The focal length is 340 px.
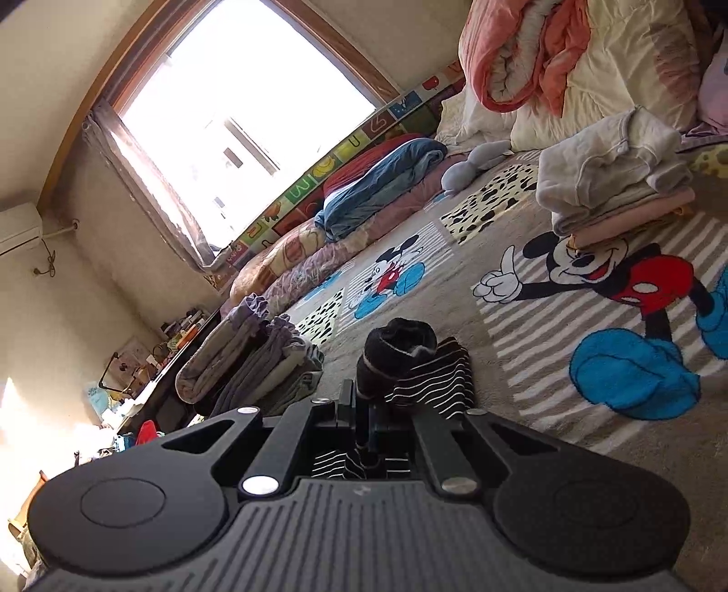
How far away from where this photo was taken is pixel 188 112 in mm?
1600

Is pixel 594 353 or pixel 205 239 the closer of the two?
pixel 594 353

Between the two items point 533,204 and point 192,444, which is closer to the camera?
point 192,444

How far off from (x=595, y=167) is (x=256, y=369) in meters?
0.620

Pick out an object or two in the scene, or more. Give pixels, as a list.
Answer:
- bunched black fabric (401, 346)

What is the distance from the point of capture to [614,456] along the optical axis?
0.159 metres

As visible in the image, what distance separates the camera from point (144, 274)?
200.1 centimetres

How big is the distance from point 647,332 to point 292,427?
0.913 feet

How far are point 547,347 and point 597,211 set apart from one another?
0.568 feet

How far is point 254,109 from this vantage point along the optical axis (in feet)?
5.252

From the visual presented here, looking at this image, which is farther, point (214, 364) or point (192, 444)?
point (214, 364)

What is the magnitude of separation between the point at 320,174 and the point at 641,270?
158.5 cm

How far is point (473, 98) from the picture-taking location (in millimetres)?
1042

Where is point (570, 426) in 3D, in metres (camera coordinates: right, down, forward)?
(0.155, 0.088, 0.203)

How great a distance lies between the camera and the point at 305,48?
1.436 meters

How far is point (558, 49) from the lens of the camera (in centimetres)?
46.9

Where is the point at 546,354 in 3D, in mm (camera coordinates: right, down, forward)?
(174, 45, 279)

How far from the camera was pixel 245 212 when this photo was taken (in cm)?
181.5
